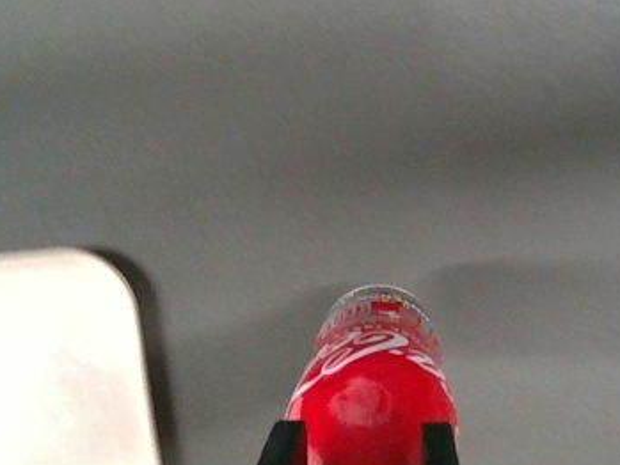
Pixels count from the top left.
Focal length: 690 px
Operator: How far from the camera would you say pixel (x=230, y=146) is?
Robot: 368 millimeters from the camera.
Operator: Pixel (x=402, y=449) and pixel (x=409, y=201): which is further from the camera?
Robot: Probably pixel (x=409, y=201).
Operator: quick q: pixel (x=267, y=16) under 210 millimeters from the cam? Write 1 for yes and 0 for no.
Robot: 0
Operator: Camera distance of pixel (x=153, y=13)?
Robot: Somewhere near 362 millimeters.
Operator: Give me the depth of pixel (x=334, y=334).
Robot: Somewhere near 232 millimeters.
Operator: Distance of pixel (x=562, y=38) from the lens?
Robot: Approximately 340 millimeters.
